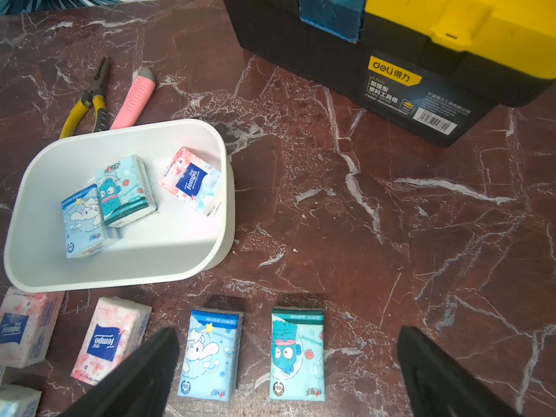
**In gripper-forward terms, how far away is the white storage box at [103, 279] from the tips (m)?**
0.116 meters

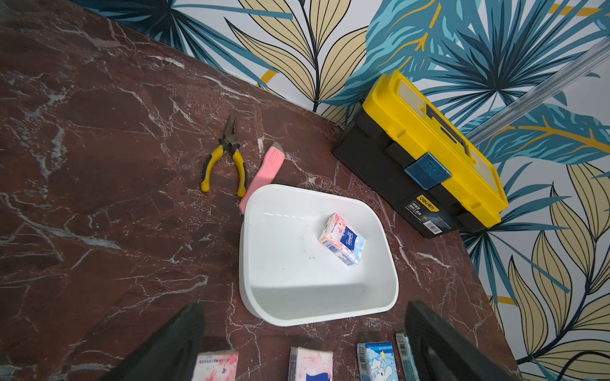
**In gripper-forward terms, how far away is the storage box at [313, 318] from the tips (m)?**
0.091 meters

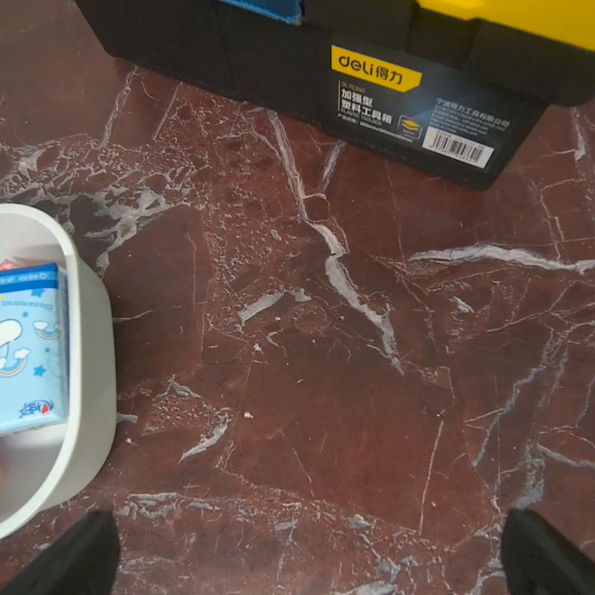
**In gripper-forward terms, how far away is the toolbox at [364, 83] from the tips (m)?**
0.214 meters

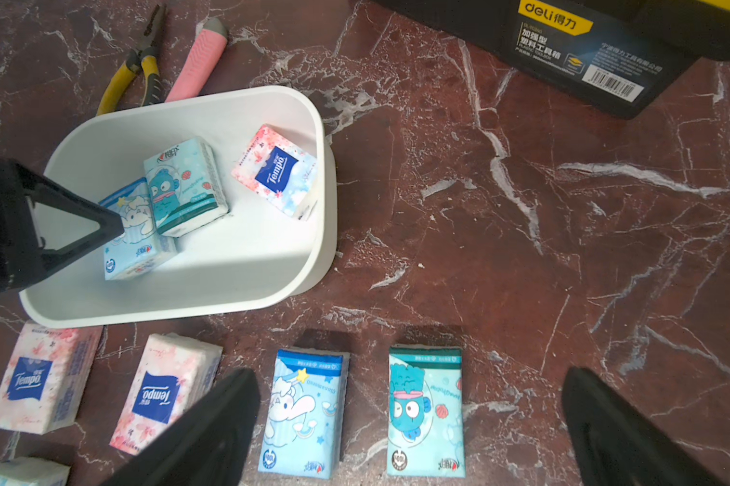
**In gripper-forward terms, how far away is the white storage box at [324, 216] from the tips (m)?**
0.139 meters

